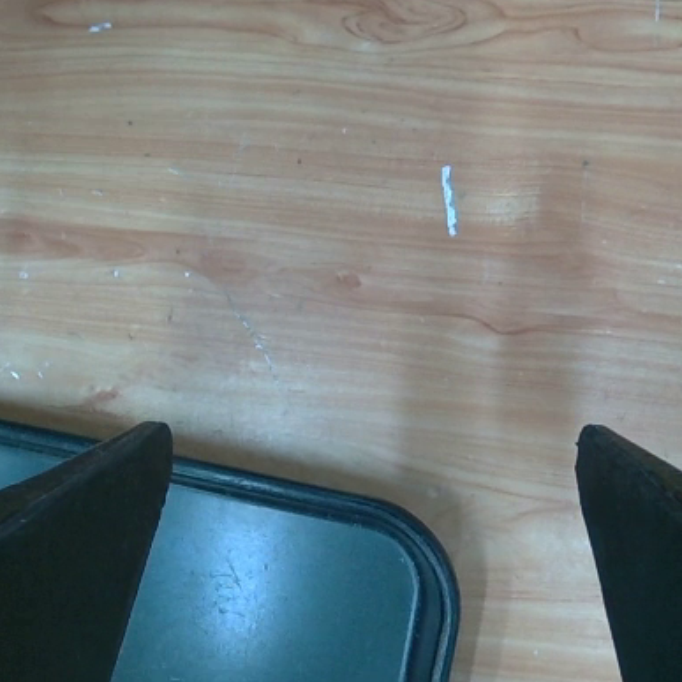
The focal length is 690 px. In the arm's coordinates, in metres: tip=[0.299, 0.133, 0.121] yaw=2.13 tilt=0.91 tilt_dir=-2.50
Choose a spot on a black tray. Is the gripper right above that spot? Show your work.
Black tray: at (289, 640)
Going straight down, the gripper lands at: (414, 418)
Error right in the picture: about -0.048 m
Error up in the picture: about -0.084 m
Picture right, in the arm's axes = (cos(yaw), sin(yaw)) = (cos(2.13), sin(2.13)) = (-0.531, 0.848)
Picture up, in the arm's axes = (-sin(yaw), cos(yaw)) = (-0.848, -0.531)
Move = error right * picture right + error up * picture up = -0.048 * (-0.531, 0.848) + (-0.084) * (-0.848, -0.531) = (0.097, 0.004) m
Target = tip + move = (0.299, 0.133) + (0.097, 0.004) = (0.396, 0.137) m
Length of the move = sqrt(0.097^2 + 0.004^2) = 0.097 m
Lined up (within 0.02 m)? 0.097 >= 0.02, so no
